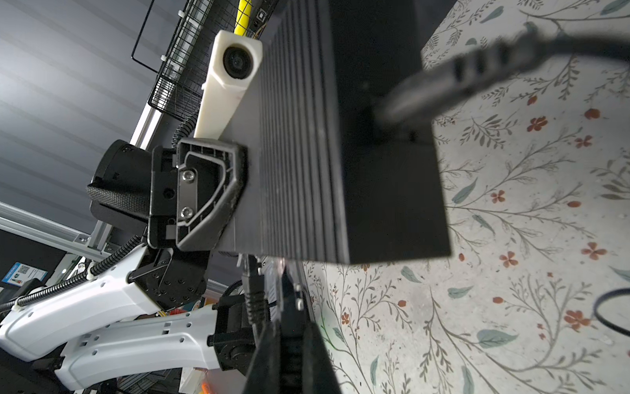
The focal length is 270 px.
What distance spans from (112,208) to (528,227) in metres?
0.376

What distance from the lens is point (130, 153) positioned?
216 mm

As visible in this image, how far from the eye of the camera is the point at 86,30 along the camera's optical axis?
40.5 centimetres

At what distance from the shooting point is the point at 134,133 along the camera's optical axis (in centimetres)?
48.1

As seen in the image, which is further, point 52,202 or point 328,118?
point 52,202

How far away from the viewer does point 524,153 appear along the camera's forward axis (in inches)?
11.32

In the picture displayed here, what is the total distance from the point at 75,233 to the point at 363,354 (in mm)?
659

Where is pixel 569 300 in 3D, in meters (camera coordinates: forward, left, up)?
(0.220, -0.190, -0.072)

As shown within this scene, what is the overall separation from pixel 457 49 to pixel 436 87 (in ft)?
1.574

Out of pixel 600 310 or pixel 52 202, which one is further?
pixel 52 202

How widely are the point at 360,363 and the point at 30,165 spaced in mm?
693

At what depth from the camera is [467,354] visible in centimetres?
25.7

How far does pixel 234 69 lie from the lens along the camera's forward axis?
0.577ft

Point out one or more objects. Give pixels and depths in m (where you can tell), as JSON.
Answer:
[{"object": "switch", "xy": [337, 139], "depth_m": 0.050}, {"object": "plug", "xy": [288, 282]}]

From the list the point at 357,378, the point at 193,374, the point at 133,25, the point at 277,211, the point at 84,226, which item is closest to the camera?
the point at 277,211

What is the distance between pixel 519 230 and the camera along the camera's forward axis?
264 mm

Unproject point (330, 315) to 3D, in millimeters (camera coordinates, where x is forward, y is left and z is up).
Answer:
(420, -20, -171)

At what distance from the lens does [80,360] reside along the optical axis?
0.316m
